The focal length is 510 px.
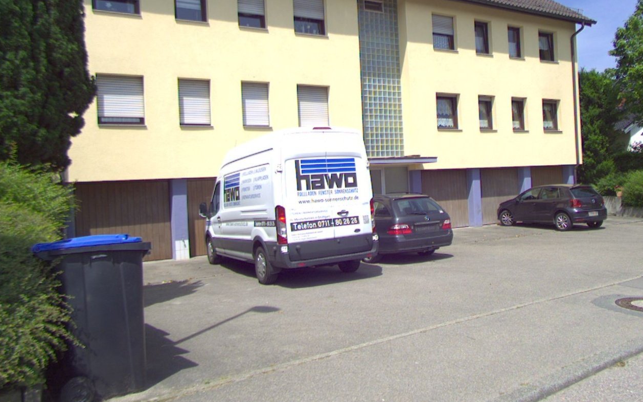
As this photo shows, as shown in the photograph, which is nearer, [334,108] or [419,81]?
[334,108]

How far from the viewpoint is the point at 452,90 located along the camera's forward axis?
17955mm

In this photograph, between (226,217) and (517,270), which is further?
(226,217)

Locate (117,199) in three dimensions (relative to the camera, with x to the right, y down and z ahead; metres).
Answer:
(-5.36, -0.03, 13.55)

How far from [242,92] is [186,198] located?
3.30 meters

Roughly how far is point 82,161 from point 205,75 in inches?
151

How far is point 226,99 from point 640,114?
1722 centimetres

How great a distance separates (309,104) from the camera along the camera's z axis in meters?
15.7

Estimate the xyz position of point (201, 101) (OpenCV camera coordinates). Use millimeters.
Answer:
(-3335, -2660, 14137)

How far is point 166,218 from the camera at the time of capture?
46.0ft

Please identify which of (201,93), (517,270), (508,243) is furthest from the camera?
(201,93)

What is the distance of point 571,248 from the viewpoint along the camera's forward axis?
11595 mm

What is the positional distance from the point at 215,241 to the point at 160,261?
7.77 ft

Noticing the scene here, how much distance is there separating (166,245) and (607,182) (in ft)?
59.4

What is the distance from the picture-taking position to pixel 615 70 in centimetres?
2101

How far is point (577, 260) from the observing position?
31.7ft

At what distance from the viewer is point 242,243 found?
10.4 metres

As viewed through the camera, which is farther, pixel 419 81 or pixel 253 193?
pixel 419 81

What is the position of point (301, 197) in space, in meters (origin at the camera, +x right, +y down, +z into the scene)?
(-0.34, -0.05, 8.71)

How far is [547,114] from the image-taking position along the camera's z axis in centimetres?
2037

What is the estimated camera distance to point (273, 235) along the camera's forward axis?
8842 millimetres

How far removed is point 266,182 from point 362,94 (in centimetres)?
871

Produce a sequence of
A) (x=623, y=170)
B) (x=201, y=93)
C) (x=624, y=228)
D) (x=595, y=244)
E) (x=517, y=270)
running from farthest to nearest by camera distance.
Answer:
1. (x=623, y=170)
2. (x=624, y=228)
3. (x=201, y=93)
4. (x=595, y=244)
5. (x=517, y=270)
